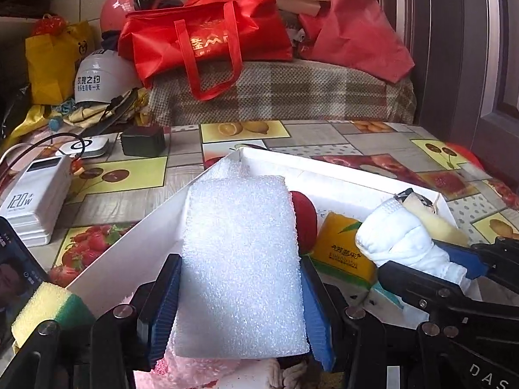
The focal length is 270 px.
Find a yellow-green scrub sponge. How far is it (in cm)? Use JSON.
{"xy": [46, 304], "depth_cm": 9.6}
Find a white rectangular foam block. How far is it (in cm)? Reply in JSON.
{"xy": [241, 262], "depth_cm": 11.3}
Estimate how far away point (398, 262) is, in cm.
13.3
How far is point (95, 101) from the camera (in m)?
0.622
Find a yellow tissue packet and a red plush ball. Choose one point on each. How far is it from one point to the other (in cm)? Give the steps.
Yellow tissue packet: at (345, 253), depth ≈ 17.8 cm
Red plush ball: at (305, 218), depth ≈ 17.6 cm
Gap in the image plane ≈ 4.0 cm
Depth gap = 17.8 − 17.6 = 0.2 cm
Straight-line distance = √(gap in the image plane² + depth gap²) = √(4.0² + 0.2²) = 4.0 cm
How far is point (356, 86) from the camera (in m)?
0.591
